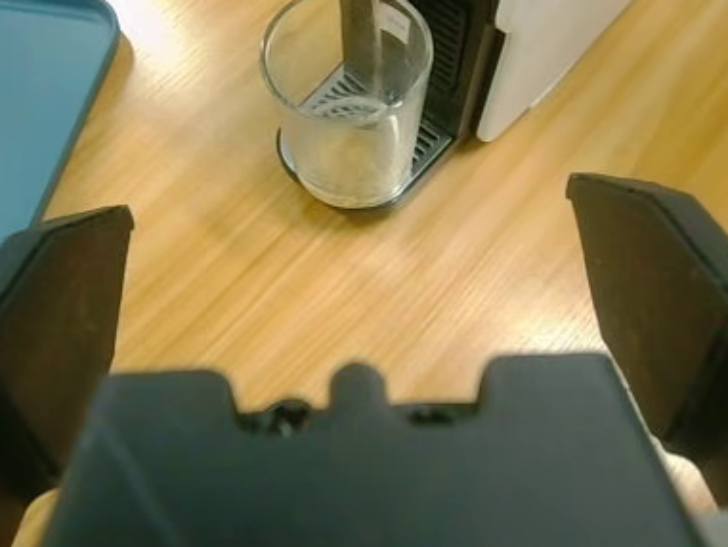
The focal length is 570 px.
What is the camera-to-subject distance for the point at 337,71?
0.971 feet

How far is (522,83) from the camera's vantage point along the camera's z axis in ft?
0.994

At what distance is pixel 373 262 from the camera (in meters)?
0.314

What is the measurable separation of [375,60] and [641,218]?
206 millimetres

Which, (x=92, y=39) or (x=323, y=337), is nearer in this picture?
(x=323, y=337)

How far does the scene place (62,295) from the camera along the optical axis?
90mm

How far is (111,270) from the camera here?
0.108 meters

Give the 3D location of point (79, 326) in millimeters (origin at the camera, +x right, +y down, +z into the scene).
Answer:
(-48, 9, 94)

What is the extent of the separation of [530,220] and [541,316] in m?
0.056

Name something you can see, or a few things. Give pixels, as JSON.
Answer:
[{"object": "clear glass tumbler", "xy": [348, 96]}]

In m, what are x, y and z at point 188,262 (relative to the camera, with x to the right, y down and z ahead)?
(-0.098, -0.006, 0.313)

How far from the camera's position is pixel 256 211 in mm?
325

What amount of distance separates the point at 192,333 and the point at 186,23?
0.218 metres

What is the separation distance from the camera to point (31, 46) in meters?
0.363

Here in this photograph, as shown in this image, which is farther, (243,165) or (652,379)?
(243,165)

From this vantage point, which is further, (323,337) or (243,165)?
(243,165)

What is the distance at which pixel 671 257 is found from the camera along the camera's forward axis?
8.7cm

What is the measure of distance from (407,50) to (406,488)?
0.239 meters
